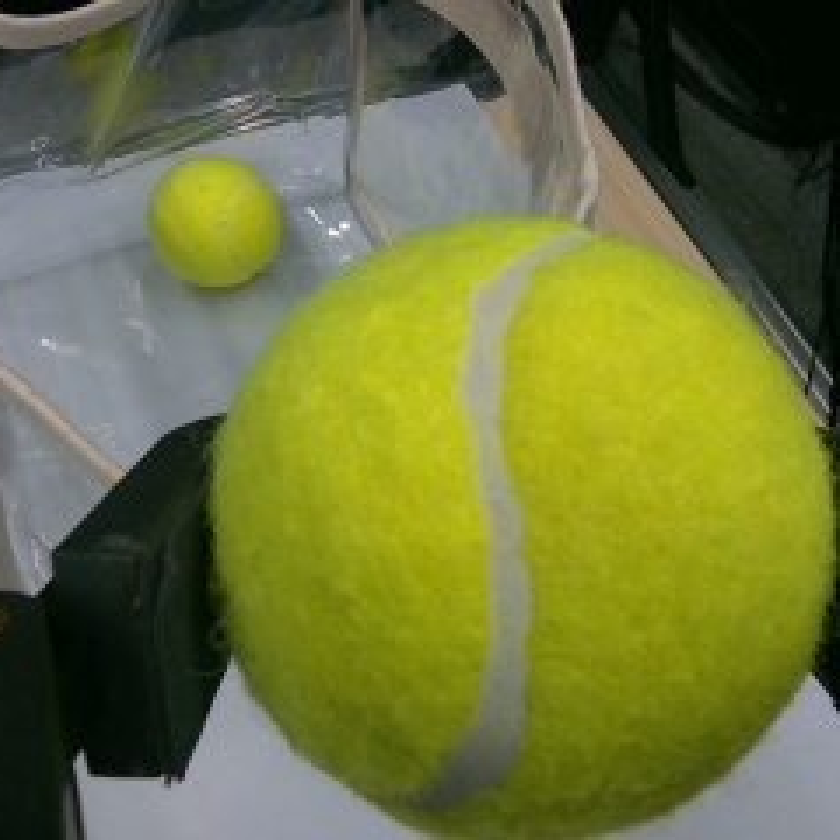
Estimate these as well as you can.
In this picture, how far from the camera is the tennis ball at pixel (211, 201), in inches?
15
